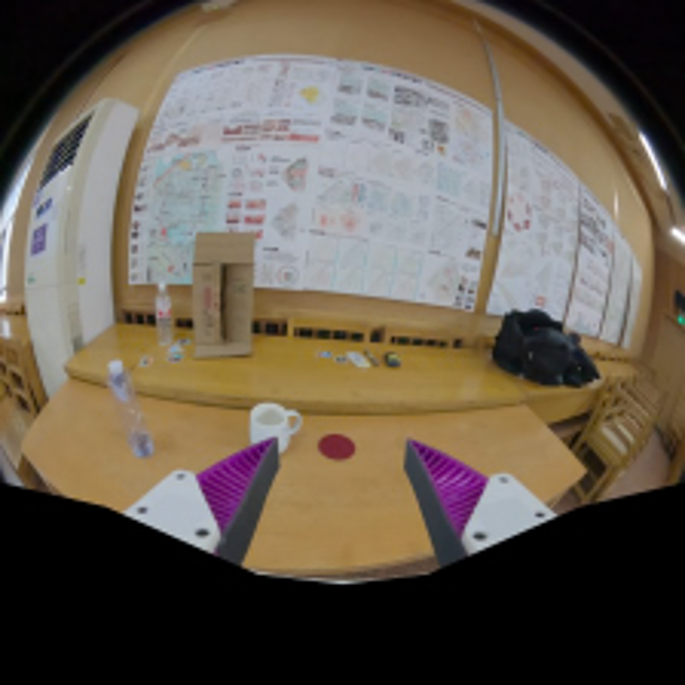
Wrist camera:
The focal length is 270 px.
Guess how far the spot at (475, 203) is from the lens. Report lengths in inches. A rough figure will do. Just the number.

40

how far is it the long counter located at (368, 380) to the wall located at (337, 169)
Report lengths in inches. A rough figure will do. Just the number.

32

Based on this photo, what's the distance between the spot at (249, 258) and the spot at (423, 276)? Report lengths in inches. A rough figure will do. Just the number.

29

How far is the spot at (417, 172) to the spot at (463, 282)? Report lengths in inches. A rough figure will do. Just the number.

22

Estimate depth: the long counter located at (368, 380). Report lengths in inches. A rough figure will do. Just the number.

33

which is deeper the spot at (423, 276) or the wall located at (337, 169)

spot at (423, 276)

